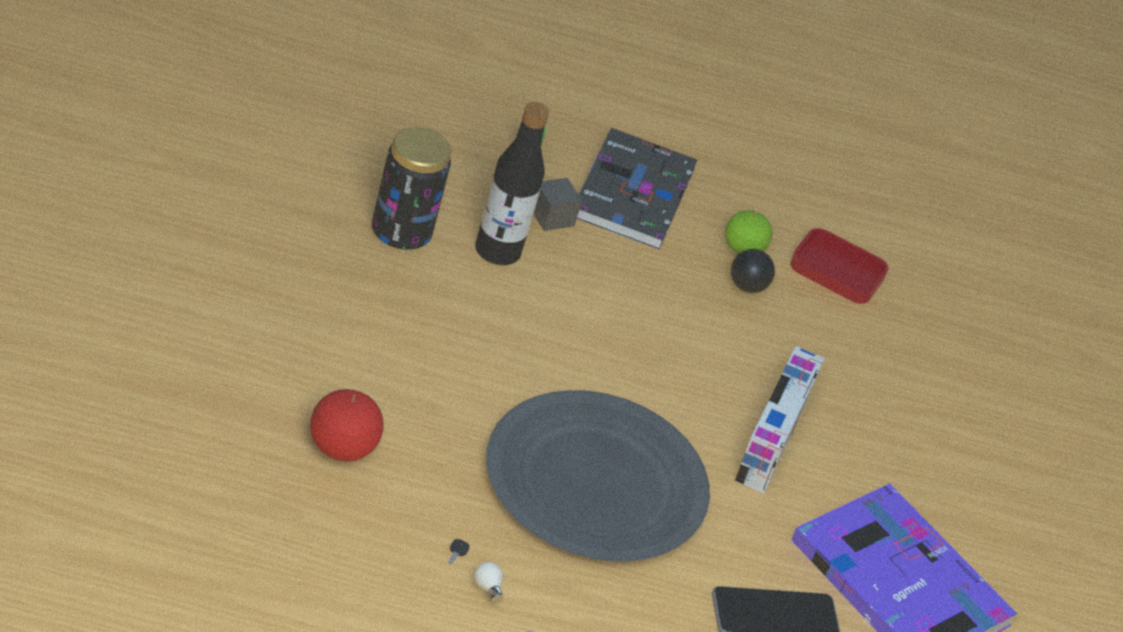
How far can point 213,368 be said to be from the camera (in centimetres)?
335.6

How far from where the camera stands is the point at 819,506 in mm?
3412

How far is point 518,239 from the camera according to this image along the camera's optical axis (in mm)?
3568

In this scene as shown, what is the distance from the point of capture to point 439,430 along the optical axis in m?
3.364

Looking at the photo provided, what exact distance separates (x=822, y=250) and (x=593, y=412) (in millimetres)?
481

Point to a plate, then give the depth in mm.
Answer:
(597,475), 3363 mm

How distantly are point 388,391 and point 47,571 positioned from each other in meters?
0.497

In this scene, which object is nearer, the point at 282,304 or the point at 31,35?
the point at 282,304

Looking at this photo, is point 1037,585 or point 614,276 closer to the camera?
point 1037,585

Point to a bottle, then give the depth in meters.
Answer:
(514, 191), 3.508 meters

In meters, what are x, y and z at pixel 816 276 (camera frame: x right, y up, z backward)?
(0.327, 0.050, -3.694)

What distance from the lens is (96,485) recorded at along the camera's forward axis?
3.188m

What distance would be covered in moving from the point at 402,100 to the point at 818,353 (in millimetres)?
648

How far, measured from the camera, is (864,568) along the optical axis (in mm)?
3324

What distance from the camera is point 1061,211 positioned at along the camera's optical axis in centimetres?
391.8

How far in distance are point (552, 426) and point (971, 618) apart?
0.536m

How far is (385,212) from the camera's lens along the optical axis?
3.538m

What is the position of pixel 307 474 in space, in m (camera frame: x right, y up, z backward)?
(-0.288, -0.180, -3.269)

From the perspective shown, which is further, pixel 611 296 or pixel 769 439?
pixel 611 296
